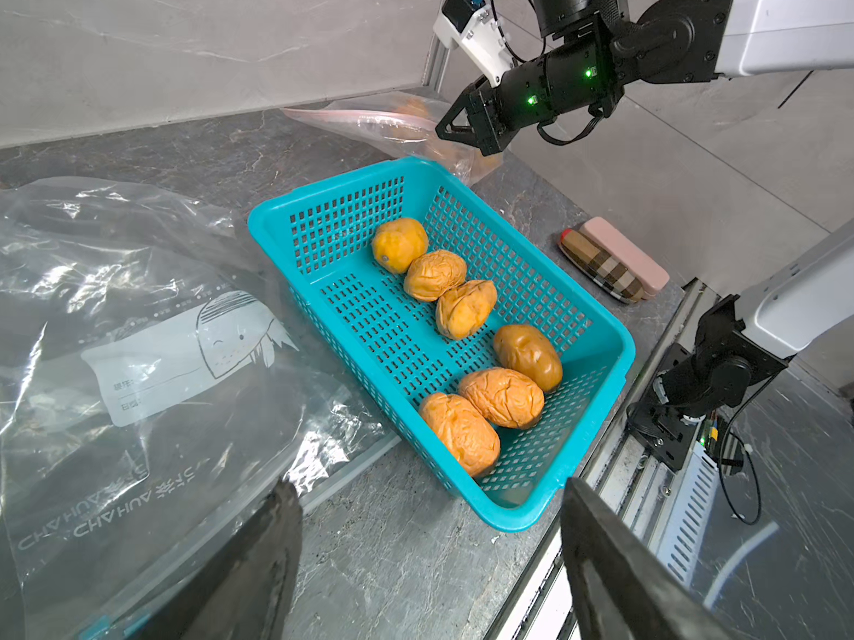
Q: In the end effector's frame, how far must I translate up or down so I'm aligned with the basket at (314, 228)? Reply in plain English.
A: You'd move 1.3 inches down.
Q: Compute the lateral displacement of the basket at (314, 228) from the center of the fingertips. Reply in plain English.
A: 5.2 inches left, approximately.
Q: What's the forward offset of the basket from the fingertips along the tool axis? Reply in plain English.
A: About 13.3 inches.
